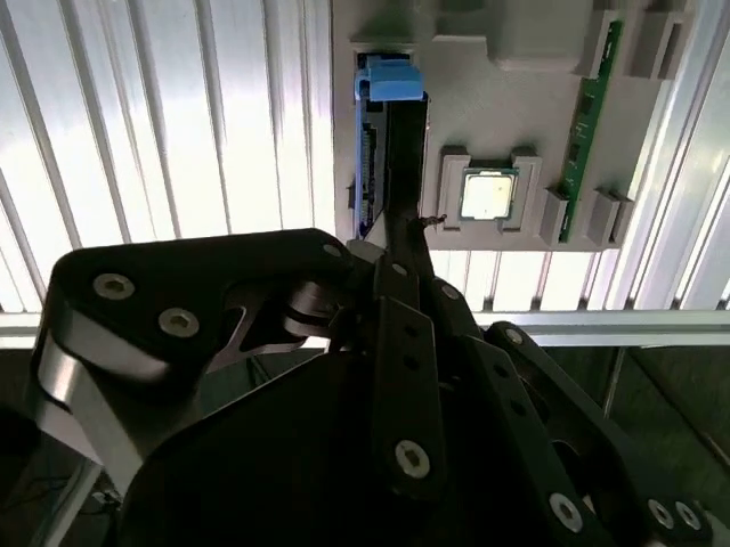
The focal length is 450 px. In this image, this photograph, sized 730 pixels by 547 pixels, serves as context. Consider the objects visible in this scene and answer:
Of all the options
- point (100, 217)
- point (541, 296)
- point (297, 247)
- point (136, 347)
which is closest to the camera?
point (136, 347)

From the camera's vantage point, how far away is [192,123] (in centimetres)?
29.4

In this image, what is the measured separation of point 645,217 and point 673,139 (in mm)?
56

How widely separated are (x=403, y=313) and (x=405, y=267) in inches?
1.08

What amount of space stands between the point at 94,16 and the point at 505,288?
333 millimetres

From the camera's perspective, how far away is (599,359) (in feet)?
4.219

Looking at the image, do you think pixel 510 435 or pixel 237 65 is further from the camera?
pixel 237 65

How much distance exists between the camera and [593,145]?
29.7 cm

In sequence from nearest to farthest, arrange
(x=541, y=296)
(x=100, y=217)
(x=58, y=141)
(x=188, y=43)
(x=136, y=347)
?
(x=136, y=347) → (x=188, y=43) → (x=58, y=141) → (x=100, y=217) → (x=541, y=296)

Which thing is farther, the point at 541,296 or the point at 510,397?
the point at 541,296

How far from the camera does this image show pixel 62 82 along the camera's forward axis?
28.0 centimetres

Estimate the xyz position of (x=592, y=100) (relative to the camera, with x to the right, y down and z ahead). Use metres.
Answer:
(0.137, -0.102, 0.268)

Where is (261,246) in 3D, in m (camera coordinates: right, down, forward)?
(-0.023, -0.006, 0.103)

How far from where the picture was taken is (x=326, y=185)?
12.44 inches

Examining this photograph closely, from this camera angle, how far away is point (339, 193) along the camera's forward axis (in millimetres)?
314

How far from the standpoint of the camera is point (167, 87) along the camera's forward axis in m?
0.283

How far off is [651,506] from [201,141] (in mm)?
301

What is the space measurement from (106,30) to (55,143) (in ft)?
0.277

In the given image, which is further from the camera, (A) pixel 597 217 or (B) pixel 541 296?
(B) pixel 541 296

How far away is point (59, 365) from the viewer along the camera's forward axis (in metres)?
0.077

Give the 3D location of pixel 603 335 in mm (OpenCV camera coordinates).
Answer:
(203, 55, 380)

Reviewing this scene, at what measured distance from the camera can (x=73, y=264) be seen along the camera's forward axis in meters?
0.077

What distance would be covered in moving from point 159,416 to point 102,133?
0.942 feet
